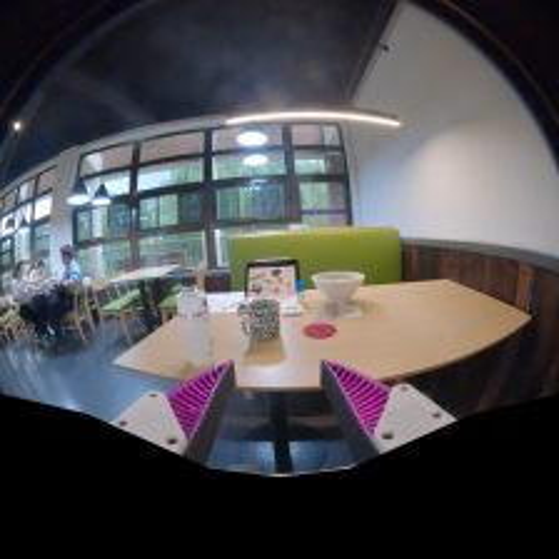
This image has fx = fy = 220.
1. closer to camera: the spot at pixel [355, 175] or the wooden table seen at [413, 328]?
The wooden table seen at [413, 328].
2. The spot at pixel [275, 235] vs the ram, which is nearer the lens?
I can't find the ram in this picture.
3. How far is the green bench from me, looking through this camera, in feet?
Roughly 5 feet.
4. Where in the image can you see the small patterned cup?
[260, 320]
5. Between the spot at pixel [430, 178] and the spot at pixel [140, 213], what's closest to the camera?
The spot at pixel [430, 178].
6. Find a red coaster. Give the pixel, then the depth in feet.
[320, 328], 2 feet
